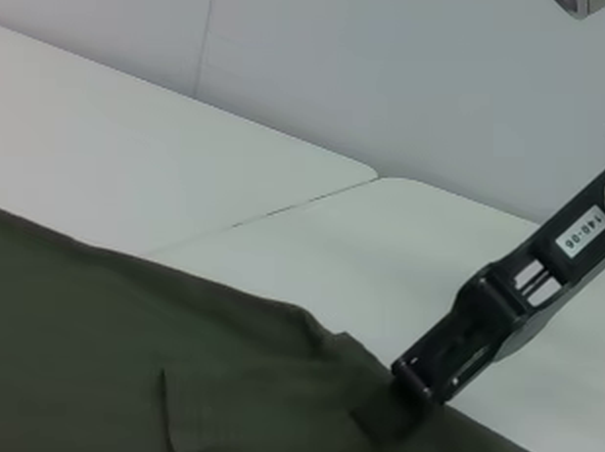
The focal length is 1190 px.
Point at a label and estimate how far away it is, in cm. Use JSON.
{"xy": [592, 222], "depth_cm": 46.3}
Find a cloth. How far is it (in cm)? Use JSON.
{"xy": [26, 441], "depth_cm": 45.4}
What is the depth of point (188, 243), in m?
0.69
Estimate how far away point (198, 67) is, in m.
1.00
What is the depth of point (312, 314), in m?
0.64
